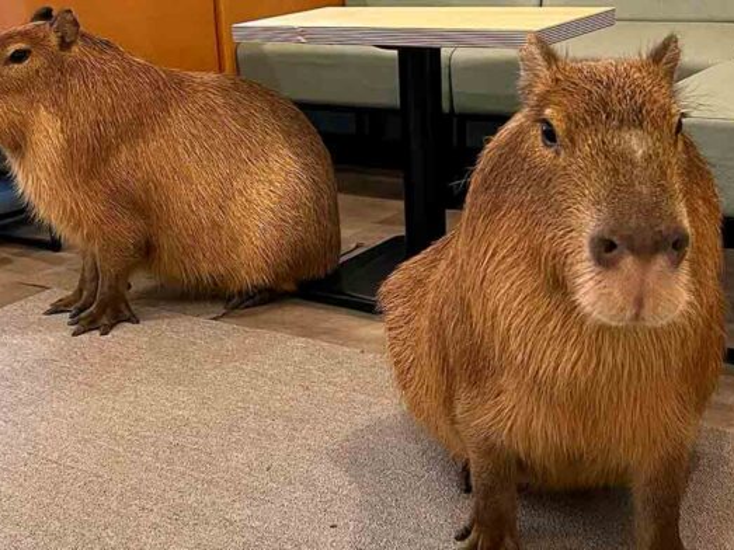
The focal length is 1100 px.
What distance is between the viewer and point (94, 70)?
279 centimetres

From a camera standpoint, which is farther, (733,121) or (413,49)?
(413,49)

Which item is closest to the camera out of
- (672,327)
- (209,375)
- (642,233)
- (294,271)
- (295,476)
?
(642,233)

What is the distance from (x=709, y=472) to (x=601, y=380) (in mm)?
670

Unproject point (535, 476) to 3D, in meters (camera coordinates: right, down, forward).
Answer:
(0.26, 0.31, 1.68)

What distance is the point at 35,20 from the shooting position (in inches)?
114

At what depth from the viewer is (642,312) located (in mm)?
1217

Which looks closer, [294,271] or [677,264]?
[677,264]

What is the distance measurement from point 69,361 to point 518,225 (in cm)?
156

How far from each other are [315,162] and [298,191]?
12 cm

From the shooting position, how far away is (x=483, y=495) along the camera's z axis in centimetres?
164

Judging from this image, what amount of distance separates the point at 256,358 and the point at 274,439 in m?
0.43

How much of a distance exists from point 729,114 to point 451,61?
1.25 metres

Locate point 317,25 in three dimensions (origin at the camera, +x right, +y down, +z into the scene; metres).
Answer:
(-0.12, -0.62, 2.75)

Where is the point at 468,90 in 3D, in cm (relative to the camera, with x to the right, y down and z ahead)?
(31, -57, 342)

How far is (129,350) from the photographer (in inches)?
106

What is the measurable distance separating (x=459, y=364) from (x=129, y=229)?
4.76ft

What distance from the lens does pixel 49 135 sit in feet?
9.04

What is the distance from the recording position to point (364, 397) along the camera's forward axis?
7.73ft

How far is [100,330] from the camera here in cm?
282

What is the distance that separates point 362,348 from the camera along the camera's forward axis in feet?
8.72

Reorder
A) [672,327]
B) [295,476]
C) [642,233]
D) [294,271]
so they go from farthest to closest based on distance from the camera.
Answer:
1. [294,271]
2. [295,476]
3. [672,327]
4. [642,233]

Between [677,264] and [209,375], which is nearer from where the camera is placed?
[677,264]
